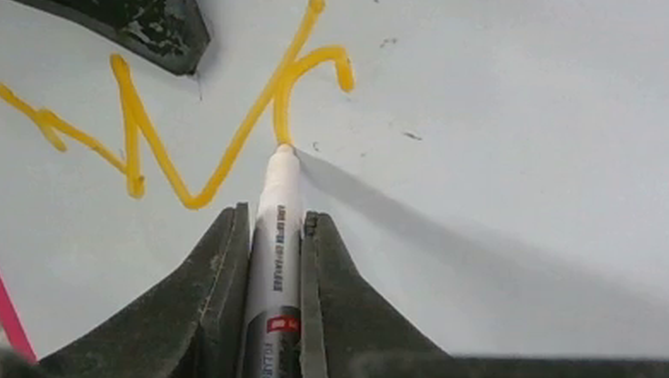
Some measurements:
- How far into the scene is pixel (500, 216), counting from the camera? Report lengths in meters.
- approximately 0.191 meters
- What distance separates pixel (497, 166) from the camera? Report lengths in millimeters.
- approximately 185 millimeters
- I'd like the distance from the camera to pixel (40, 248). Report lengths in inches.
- approximately 8.3 inches
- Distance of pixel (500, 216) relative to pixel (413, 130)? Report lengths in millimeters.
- approximately 32 millimeters
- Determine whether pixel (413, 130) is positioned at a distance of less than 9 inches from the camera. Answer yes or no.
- yes
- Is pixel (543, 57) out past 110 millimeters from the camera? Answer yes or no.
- yes
